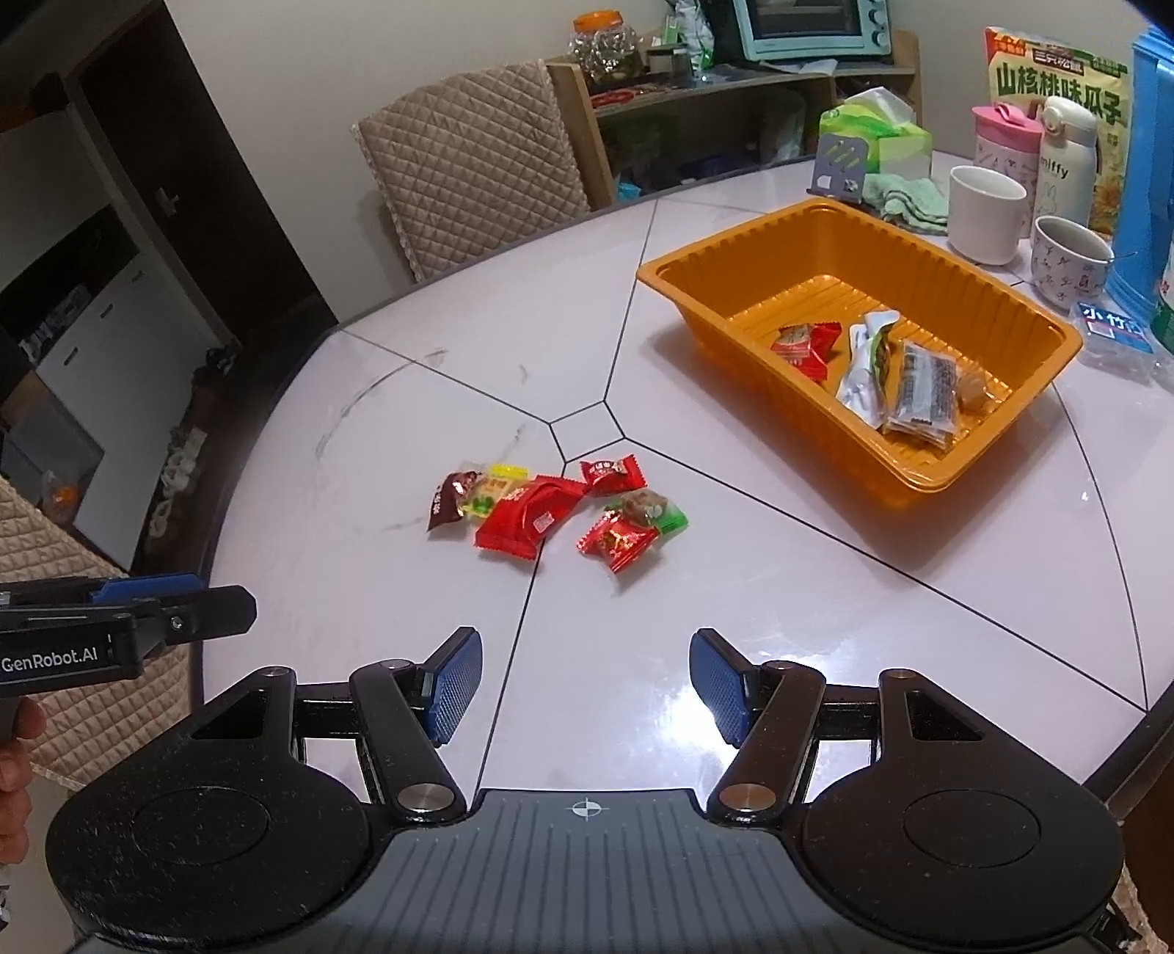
<question>If the orange tray at 817,260 were nudged away from the picture's centre line, which way would it travel, left or right?
Options: right | left</question>
<answer>right</answer>
<question>If the length of the red snack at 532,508 is found by multiplying the length of the orange tray at 817,260 by some factor, would a factor smaller than 1 be wrong?
Options: yes | no</question>
<answer>no</answer>
